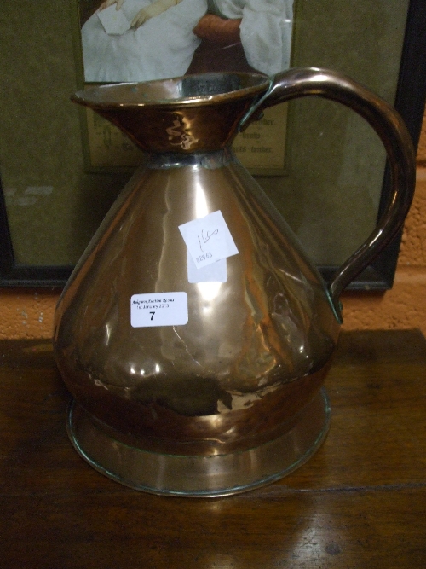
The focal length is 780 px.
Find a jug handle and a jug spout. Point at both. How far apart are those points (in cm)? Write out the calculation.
Jug handle: pixel (388, 137), depth ≈ 56.5 cm
Jug spout: pixel (178, 109), depth ≈ 50.2 cm
Gap across the image ≈ 14.9 cm
Depth gap = 56.5 − 50.2 = 6.3 cm
Distance = √(gap across the image² + depth gap²) = √(14.9² + 6.3²) = 16.2 cm
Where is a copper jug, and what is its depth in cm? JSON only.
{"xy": [207, 293], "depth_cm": 52.9}
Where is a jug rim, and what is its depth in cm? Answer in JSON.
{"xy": [175, 90], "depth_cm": 59.8}
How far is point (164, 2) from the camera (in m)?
0.653
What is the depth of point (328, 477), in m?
0.580
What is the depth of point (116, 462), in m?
0.584
